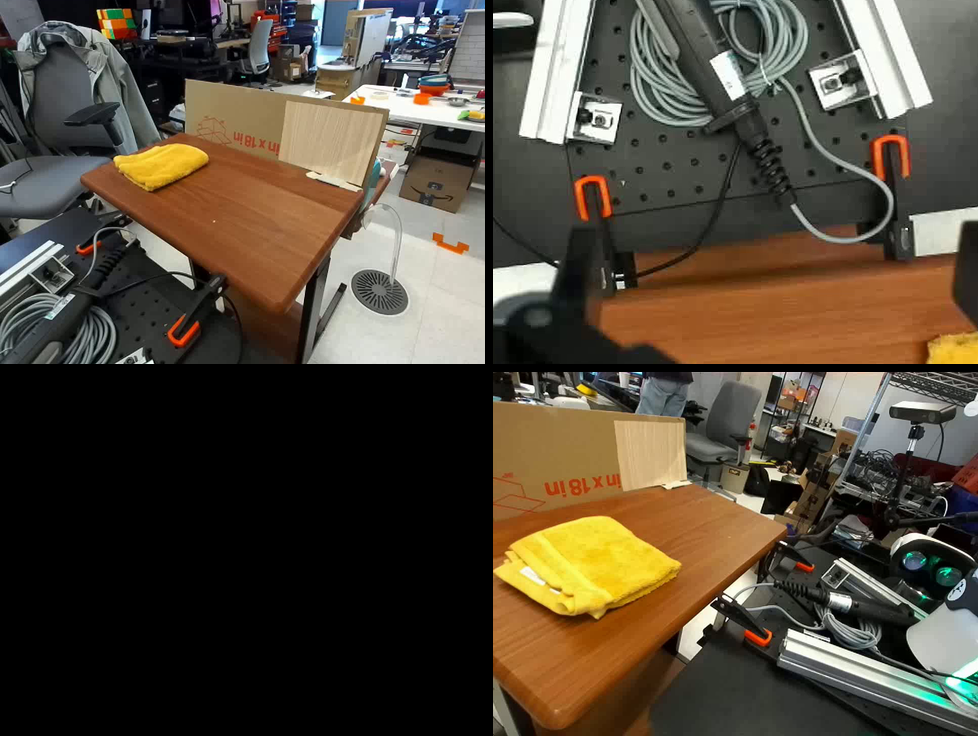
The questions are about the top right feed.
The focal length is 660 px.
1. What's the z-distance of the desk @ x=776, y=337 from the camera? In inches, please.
23.5 in
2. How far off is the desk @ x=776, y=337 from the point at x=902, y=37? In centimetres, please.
28.4 cm
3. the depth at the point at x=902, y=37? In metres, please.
0.583 m
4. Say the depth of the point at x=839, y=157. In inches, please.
24.7 in
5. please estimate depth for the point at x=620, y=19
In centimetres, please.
59.7 cm
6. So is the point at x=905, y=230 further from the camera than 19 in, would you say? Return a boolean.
true
